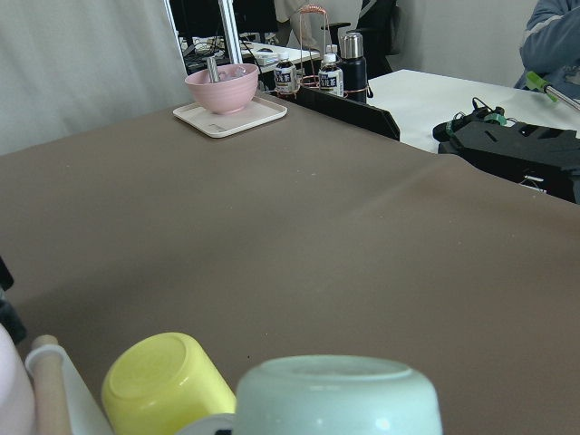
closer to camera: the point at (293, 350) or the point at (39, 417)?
point at (39, 417)
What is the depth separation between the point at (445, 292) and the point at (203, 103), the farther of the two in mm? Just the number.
642
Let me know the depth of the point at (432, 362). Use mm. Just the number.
393
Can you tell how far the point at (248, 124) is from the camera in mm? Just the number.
1011
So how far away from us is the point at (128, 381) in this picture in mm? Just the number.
222
